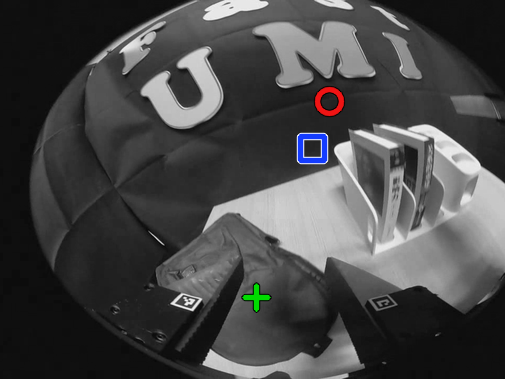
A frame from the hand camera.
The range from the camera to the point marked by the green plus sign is 9.6 in.
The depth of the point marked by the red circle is 17.6 in.
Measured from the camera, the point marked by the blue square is 22.9 in away.
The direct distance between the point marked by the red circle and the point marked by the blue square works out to 8.3 in.
